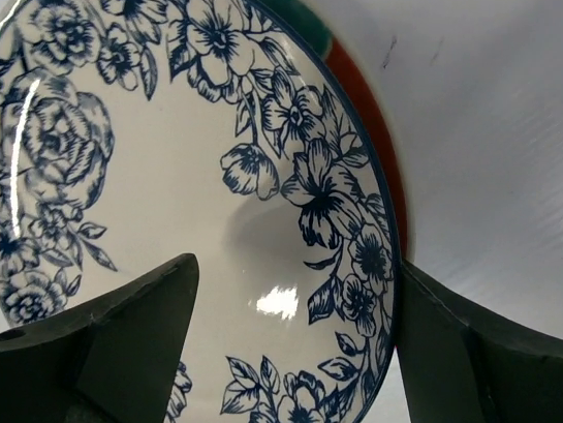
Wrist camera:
I'm wondering how far the surface at x=52, y=26 is from the surface at x=460, y=153. Reply in plain English. About 17.1 centimetres, straight-line.
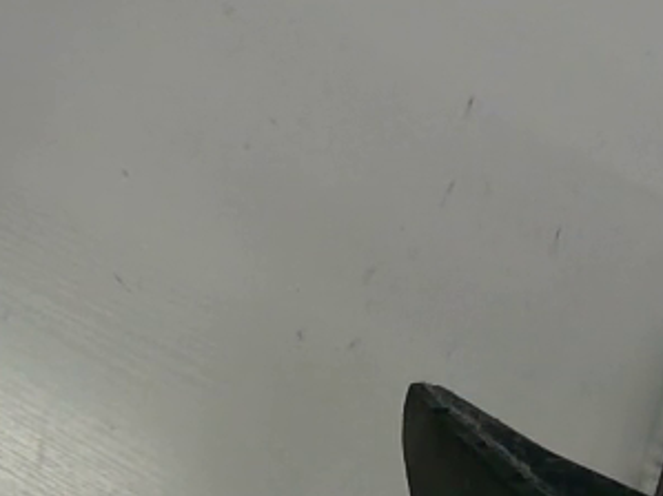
I'm wondering how far the surface at x=74, y=226 is from the surface at x=446, y=446. Reply in plain English. About 31.5 centimetres, straight-line.
